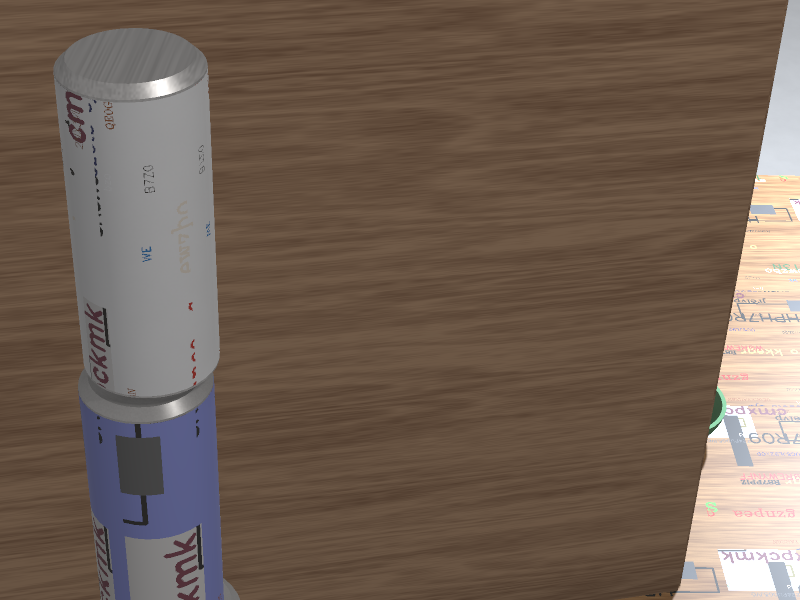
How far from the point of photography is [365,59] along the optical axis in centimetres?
71.7

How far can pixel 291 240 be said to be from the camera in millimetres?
763

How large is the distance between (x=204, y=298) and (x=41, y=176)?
0.575 feet

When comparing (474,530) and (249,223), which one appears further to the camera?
(474,530)

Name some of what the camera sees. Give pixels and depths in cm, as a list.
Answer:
- can (154, 493): 60.6 cm

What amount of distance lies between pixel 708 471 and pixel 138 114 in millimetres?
656

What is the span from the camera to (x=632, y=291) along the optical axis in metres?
0.829

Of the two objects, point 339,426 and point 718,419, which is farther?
point 718,419

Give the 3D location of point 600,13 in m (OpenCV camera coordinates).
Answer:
(0.095, -0.136, 0.731)

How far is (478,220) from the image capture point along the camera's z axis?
78.1 centimetres

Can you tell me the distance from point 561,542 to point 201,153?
1.513 ft

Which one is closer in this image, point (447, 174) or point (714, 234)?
point (447, 174)

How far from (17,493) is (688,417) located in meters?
0.379

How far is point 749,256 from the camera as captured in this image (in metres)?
1.305

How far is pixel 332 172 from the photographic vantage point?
2.449 ft

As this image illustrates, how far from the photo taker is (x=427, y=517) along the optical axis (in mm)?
889

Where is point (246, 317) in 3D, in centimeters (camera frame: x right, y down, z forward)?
(-7.8, 0.9, 78.3)

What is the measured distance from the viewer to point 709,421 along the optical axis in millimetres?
901
